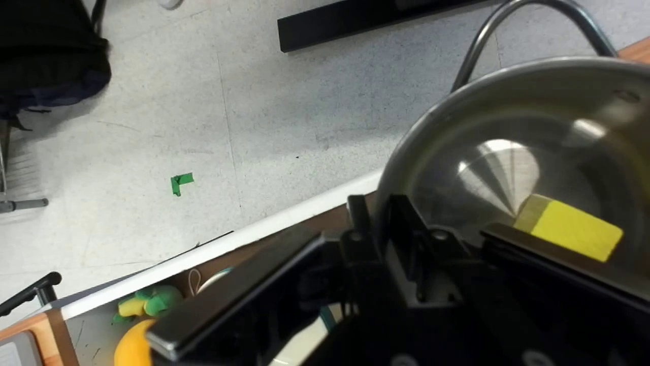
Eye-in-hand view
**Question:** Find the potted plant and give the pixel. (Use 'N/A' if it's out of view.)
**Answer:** N/A

